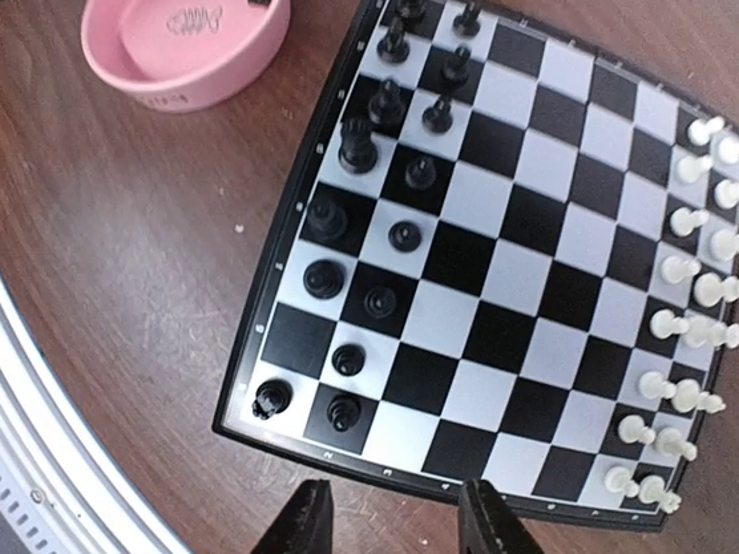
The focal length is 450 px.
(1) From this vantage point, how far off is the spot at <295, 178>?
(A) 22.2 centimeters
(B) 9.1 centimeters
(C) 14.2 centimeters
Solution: A
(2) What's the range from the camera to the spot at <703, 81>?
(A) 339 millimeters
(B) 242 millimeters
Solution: B
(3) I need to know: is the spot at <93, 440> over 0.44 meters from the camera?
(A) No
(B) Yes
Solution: A
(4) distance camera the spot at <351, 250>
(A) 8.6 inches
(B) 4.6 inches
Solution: A
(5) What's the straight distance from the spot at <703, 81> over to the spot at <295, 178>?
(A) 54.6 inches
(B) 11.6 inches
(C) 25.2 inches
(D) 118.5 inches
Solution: B
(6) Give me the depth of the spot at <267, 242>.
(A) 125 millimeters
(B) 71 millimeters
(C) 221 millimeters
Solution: C
